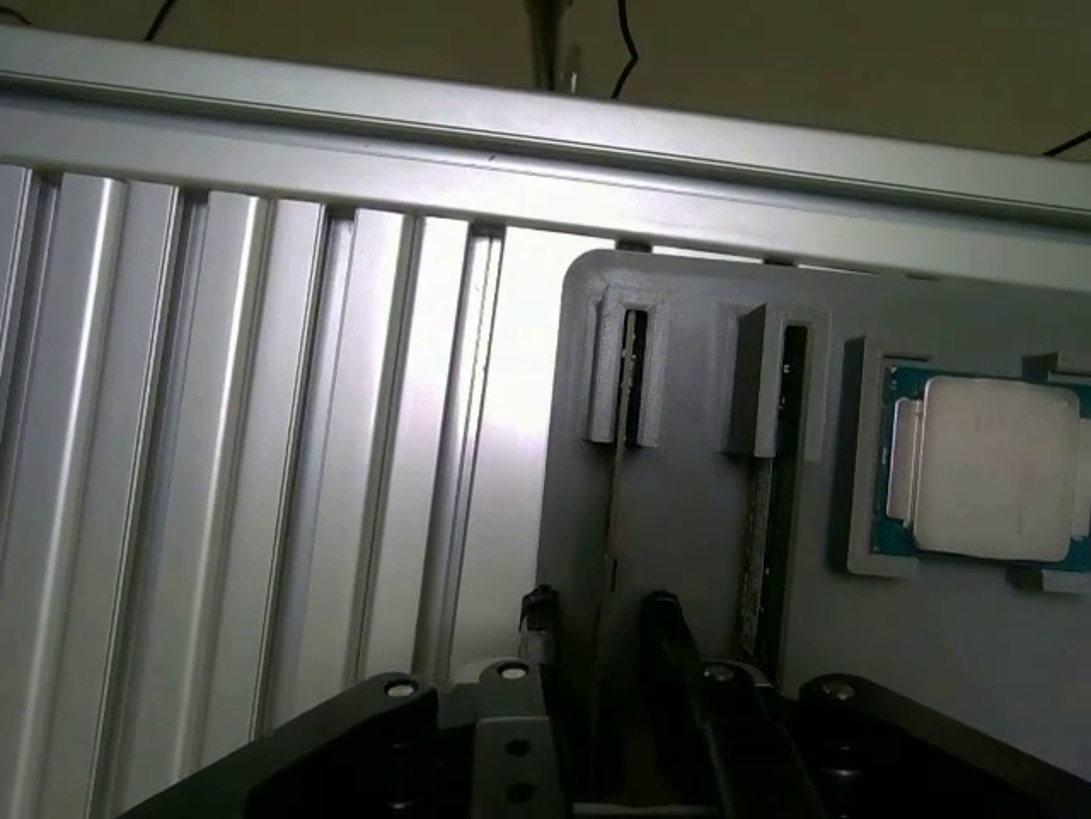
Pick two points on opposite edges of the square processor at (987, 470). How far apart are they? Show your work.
Actual span ≈ 4.2 cm
Edge pixels: (980, 556), (996, 380)
Span in pixels = √((996 − 980)² + (556 − 380)²) = 177 px
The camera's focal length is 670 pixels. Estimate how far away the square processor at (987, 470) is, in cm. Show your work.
Distance = focal length × actual span / span in pixels = 670 × 4.2 / 177 = 15.9 cm
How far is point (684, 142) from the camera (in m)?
0.178
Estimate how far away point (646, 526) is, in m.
0.170
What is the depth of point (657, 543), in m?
0.170
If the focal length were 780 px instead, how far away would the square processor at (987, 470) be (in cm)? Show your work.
Distance = focal length × actual span / span in pixels = 780 × 4.2 / 177 = 18.5 cm
